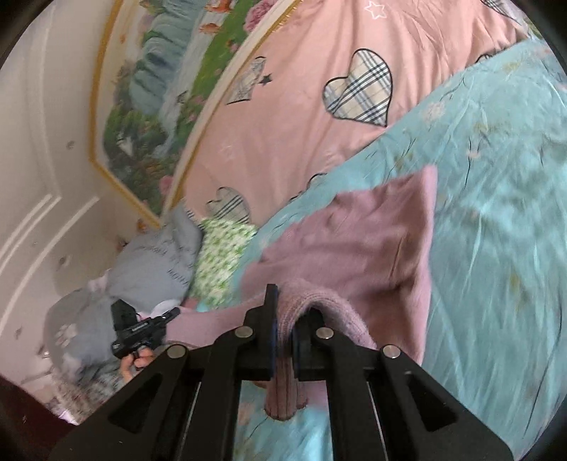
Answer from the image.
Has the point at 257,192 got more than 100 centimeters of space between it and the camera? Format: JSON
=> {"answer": false}
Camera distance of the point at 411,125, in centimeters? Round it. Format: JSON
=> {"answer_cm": 34}
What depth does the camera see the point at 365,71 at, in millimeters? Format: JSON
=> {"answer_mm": 356}
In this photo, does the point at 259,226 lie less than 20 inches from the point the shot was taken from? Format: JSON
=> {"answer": false}
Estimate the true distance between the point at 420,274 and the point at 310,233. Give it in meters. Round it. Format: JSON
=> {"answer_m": 0.29}
